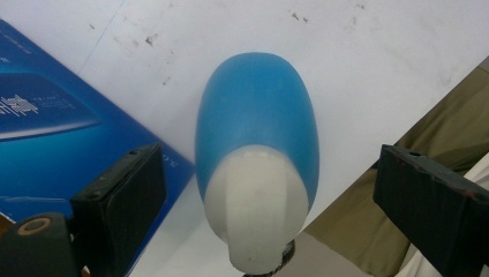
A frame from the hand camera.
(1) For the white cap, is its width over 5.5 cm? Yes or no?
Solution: no
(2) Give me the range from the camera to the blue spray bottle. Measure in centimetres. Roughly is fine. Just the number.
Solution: 8
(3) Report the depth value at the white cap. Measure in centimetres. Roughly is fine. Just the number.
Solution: 7
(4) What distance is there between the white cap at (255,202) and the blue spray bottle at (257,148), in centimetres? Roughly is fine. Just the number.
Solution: 2
